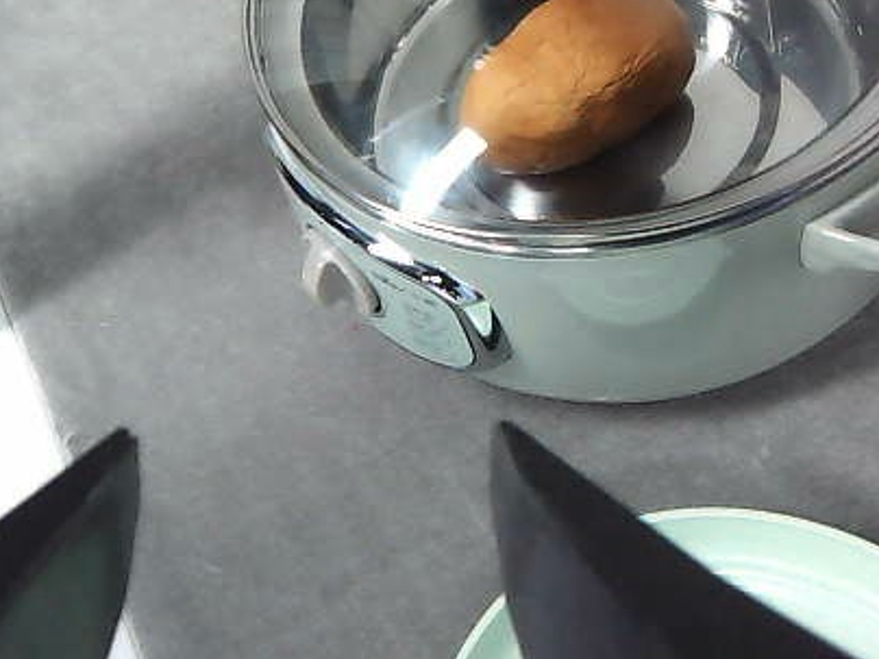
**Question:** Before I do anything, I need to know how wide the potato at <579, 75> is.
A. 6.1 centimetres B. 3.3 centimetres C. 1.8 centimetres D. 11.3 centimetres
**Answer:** A

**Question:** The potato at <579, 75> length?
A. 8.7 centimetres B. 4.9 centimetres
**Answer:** A

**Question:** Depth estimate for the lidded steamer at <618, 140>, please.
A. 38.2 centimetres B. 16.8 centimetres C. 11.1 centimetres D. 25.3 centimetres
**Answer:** A

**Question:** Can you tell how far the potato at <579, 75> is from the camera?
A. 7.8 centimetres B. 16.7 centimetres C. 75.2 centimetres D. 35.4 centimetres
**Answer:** D

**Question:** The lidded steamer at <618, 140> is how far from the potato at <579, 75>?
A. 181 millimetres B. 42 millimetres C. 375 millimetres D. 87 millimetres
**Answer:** B

